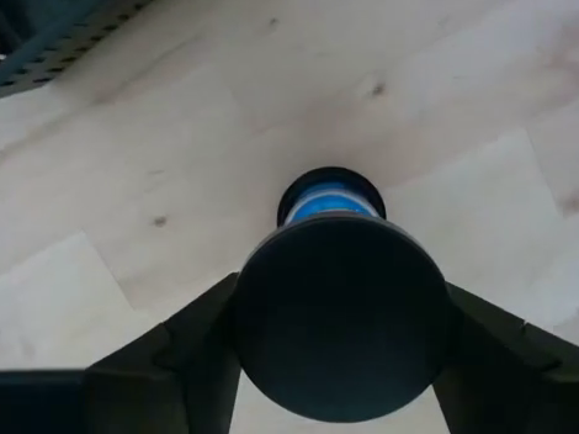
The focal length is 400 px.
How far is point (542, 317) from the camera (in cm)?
18.5
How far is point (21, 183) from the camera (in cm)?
18.6
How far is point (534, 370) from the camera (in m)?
0.058
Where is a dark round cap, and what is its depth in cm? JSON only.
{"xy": [343, 303], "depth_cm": 8.2}
